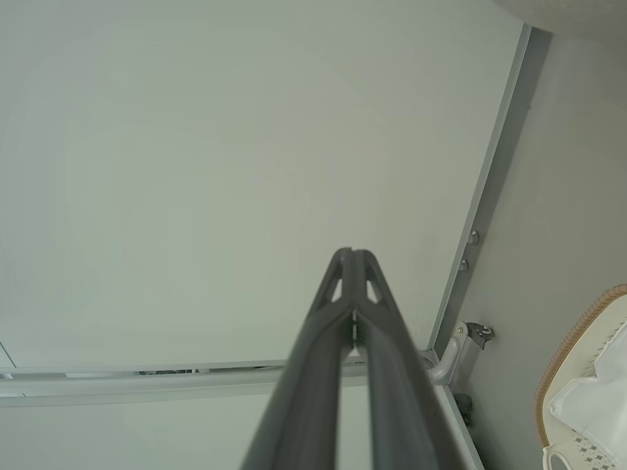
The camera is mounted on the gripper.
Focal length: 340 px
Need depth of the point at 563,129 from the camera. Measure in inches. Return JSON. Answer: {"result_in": 22.6}
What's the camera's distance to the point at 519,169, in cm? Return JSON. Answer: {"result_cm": 70.2}
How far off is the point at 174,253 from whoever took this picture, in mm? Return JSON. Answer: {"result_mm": 789}
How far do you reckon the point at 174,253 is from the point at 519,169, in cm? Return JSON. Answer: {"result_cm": 78.7}
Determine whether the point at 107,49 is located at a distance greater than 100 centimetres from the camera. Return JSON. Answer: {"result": false}
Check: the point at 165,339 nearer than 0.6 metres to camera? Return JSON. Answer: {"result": false}
